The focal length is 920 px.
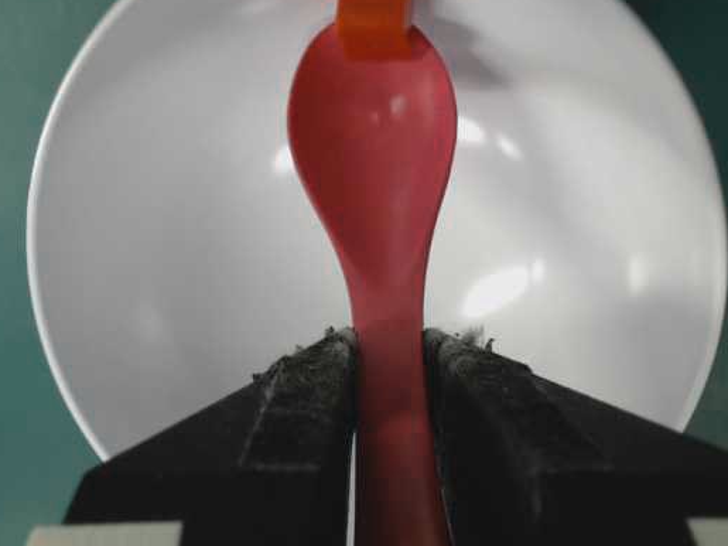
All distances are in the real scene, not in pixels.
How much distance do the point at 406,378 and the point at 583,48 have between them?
0.314ft

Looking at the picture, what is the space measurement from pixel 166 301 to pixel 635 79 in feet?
0.432

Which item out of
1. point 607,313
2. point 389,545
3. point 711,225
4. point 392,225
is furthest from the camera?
point 607,313

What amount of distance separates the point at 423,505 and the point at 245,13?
13.7 centimetres

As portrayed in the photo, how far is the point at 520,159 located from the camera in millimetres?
243

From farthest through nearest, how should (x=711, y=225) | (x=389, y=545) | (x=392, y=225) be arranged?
(x=711, y=225) → (x=392, y=225) → (x=389, y=545)

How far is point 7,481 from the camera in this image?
313 mm

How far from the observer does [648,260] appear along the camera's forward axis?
21.2 cm

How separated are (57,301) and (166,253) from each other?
0.035m

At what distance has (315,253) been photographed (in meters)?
0.259

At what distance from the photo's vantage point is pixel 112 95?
219 mm

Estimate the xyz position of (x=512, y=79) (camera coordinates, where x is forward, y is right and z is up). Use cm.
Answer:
(23.4, 3.7, 4.8)

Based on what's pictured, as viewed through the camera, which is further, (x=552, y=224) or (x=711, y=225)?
(x=552, y=224)

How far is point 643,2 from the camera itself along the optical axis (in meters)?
0.245

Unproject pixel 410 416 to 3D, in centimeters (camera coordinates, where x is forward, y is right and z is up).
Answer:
(14.8, 0.8, -2.3)

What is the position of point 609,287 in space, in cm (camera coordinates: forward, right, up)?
(22.3, 5.9, -0.4)

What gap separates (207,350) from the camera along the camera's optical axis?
0.834 ft

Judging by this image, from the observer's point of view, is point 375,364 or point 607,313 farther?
point 607,313

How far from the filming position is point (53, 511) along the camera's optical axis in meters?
0.311

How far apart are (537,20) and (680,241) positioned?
0.193ft

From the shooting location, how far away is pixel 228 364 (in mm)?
256

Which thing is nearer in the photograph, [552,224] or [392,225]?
[392,225]

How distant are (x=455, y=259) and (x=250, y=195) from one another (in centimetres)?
5.9
